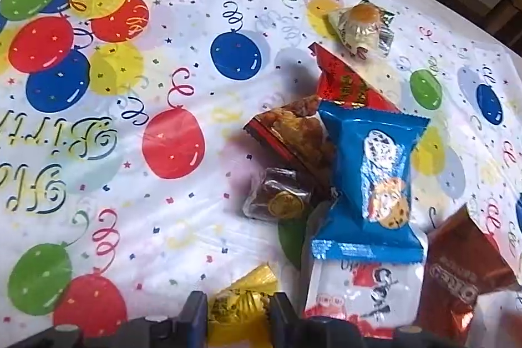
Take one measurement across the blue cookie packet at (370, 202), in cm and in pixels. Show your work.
True span ≈ 8.1 cm
Opposite edges: (367, 261), (375, 110)
Span in pixels = √((375 − 367)² + (261 − 110)²) = 151 px
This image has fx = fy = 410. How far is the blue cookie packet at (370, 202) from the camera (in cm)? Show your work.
Distance = focal length × true span ÷ span in pixels = 410 × 8.1 ÷ 151 = 22.0 cm
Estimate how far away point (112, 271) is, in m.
0.217
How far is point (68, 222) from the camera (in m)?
0.217
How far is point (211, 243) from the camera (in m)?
0.238
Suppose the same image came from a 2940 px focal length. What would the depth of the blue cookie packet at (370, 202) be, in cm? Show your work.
Distance = focal length × true span ÷ span in pixels = 2940 × 8.1 ÷ 151 = 157.7 cm
